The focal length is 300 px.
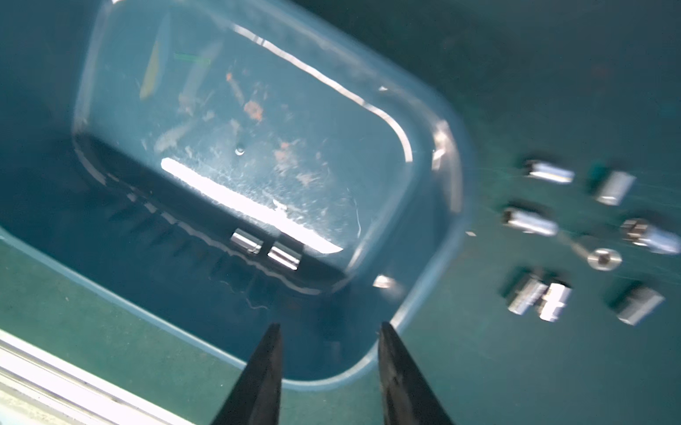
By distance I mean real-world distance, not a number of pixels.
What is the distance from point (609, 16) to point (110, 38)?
294 millimetres

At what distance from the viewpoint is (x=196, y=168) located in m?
0.196

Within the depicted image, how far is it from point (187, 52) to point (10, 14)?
80 millimetres

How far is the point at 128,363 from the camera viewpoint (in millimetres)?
259

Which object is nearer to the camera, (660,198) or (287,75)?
(287,75)

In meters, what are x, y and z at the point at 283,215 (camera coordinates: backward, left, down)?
(-0.205, 0.040, 0.001)

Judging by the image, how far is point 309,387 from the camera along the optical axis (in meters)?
0.169

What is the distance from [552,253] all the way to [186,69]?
10.43 inches

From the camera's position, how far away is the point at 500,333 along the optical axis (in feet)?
0.765

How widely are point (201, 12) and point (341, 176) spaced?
12.7 cm

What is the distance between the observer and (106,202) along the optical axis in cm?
19.0

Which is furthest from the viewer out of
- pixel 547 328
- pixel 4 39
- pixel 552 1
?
pixel 547 328

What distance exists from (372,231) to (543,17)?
15.2 cm

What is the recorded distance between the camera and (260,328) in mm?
190

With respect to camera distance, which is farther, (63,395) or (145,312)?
(63,395)

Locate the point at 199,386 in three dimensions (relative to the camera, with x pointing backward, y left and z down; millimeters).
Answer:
(-263, 123, 139)

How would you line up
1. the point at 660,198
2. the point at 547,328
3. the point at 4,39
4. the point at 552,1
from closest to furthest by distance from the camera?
the point at 4,39, the point at 552,1, the point at 660,198, the point at 547,328

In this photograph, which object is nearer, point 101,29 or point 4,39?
point 4,39

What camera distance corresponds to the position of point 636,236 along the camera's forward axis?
20.3cm

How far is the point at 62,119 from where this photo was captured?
0.570ft

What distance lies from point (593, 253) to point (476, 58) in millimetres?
143

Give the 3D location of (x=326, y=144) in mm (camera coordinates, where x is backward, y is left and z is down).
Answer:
(-188, 10, -41)

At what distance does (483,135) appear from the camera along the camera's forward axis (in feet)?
0.612
